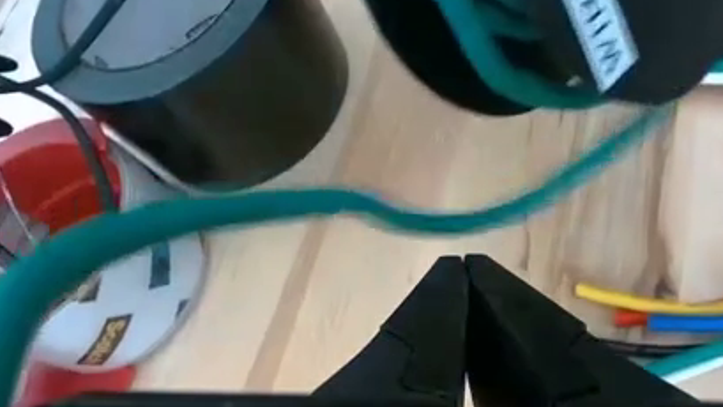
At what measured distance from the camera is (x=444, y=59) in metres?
0.10

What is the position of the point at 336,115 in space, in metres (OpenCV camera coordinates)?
(-0.011, -0.040, 0.259)

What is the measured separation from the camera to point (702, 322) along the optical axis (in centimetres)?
17.3

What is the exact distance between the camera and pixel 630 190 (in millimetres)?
206

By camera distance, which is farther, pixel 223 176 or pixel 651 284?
pixel 223 176

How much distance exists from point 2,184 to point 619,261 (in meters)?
0.23

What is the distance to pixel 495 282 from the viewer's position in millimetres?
88

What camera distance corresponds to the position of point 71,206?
0.822 feet

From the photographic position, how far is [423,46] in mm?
101

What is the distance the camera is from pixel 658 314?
0.595 feet

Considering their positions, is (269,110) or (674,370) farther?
(269,110)

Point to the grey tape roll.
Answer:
(184, 29)

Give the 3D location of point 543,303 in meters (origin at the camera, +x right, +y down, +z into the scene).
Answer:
(0.026, 0.014, 0.081)

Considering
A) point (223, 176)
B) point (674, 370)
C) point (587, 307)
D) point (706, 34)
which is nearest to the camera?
point (706, 34)

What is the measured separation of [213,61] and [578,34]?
5.50 inches

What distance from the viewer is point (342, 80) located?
257 millimetres

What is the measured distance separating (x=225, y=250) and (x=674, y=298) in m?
0.17

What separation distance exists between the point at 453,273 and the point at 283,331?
14.6 centimetres

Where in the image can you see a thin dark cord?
(0, 55)
